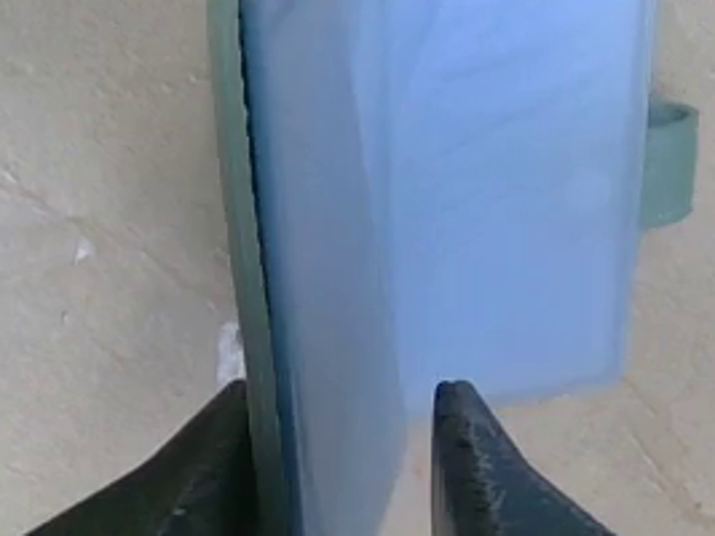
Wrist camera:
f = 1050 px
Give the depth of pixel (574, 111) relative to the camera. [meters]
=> 0.20 meters.
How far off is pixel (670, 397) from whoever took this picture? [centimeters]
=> 26 centimeters.
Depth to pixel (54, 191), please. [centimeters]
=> 20 centimeters.
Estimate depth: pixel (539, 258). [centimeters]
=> 22 centimeters.
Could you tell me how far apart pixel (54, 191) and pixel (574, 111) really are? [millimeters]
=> 102 millimeters.
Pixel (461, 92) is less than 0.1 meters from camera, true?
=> No.
